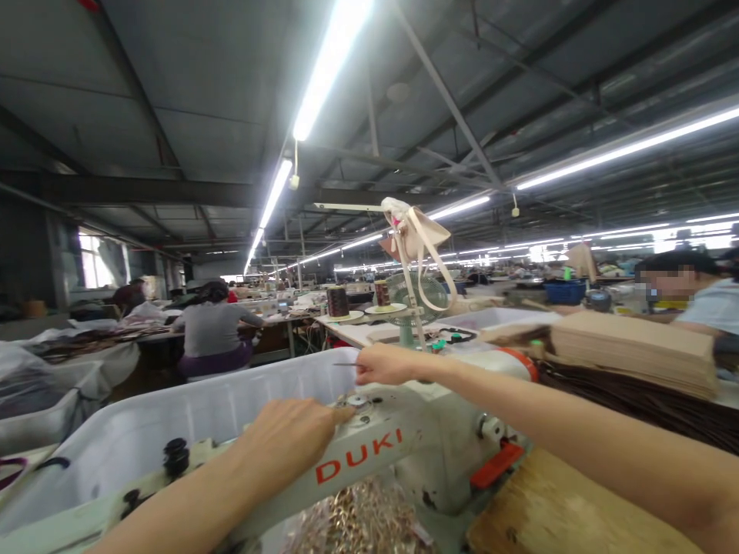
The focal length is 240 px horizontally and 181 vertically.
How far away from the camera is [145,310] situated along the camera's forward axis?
2456 mm

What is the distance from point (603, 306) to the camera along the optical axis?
4.095ft

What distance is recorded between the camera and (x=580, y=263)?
1739mm

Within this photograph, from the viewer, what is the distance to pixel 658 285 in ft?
3.712

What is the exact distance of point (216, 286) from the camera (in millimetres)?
1879

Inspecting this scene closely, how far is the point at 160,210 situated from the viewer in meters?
6.544

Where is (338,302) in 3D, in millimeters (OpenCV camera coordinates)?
(-86, 93, 666)

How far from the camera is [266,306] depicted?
7.649 feet

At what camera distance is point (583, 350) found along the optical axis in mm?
775

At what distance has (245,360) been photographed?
186.7 centimetres

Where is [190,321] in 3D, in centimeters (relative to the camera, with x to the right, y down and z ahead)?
(-118.5, 39.2, 163.8)

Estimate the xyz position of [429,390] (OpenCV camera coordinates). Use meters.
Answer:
(0.089, 0.221, 0.348)
